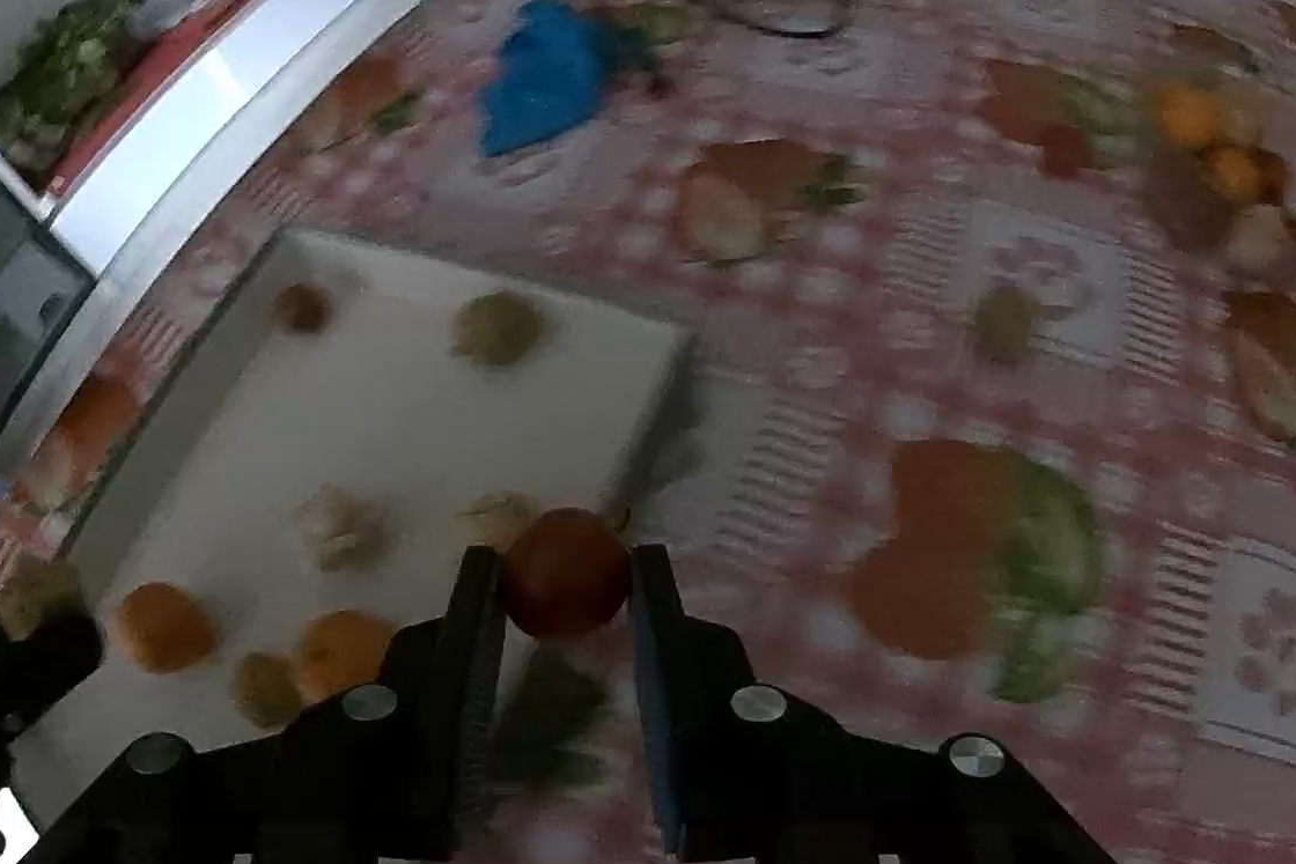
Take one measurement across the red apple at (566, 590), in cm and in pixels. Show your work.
True size ≈ 2.3 cm
Opposite edges: (566, 509), (566, 639)
Size in pixels = 639 − 509 = 130 px
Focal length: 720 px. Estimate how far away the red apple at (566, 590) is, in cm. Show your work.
Depth = focal length × true size / size in pixels = 720 × 2.3 / 130 = 12.7 cm
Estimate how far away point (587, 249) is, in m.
0.303
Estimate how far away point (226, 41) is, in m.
1.417
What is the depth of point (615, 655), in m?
0.208
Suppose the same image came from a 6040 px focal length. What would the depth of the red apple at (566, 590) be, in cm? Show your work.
Depth = focal length × true size / size in pixels = 6040 × 2.3 / 130 = 106.9 cm
